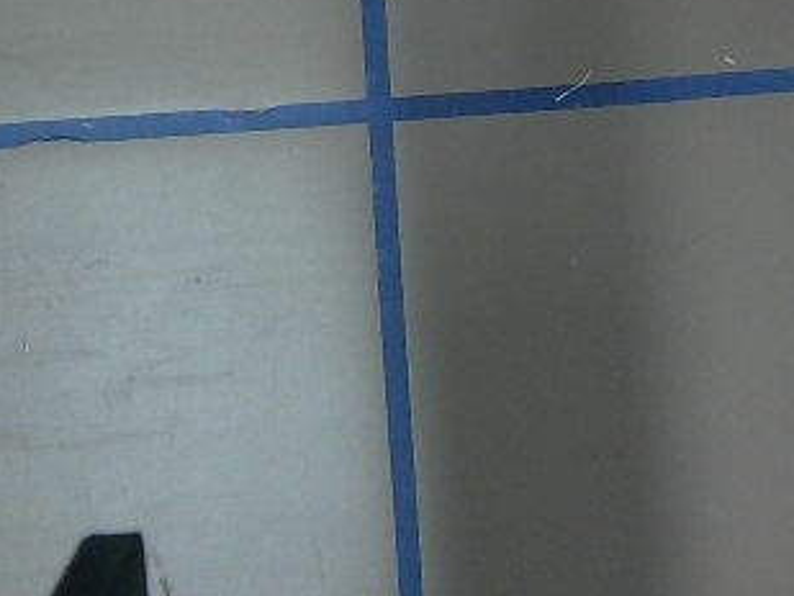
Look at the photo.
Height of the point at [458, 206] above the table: 0.000 m
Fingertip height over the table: 0.331 m
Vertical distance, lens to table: 0.486 m
